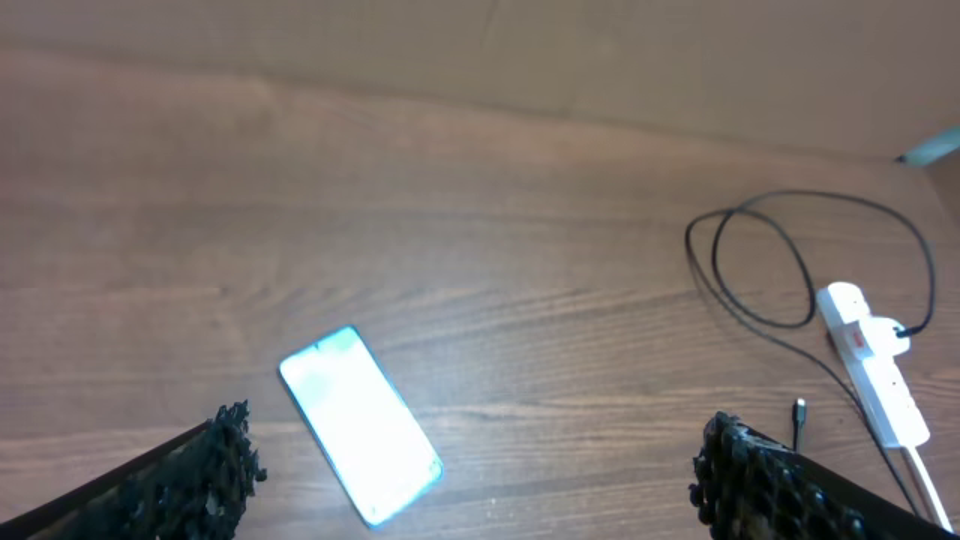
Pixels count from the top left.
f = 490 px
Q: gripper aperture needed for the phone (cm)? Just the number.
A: 7.4
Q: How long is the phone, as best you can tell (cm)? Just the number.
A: 15.8
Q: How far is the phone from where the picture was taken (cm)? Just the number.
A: 41.1
